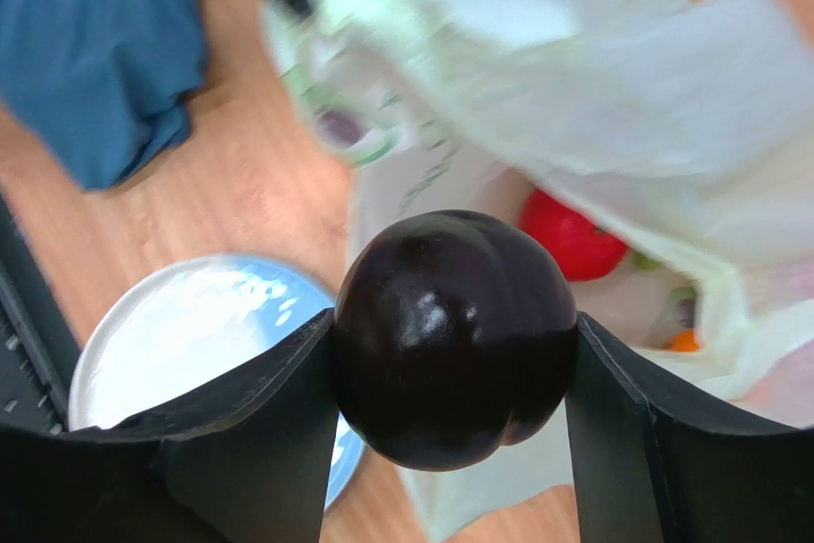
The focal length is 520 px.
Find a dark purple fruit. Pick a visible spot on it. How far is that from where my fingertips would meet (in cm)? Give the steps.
Where the fingertips would meet: pixel (448, 324), depth ≈ 14.9 cm
Dark purple fruit: pixel (455, 339), depth ≈ 11.1 cm
Ahead = object depth − fingertip depth = 11.1 − 14.9 = -3.8 cm
Right of the fingertips ≈ 0.2 cm
Down from the fingertips ≈ -0.1 cm
Total distance = √(ahead² + right² + down²) = √((-3.8)² + 0.2² + (-0.1)²) = 3.8 cm
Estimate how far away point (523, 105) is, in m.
0.20
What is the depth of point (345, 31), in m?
0.18
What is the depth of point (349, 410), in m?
0.12
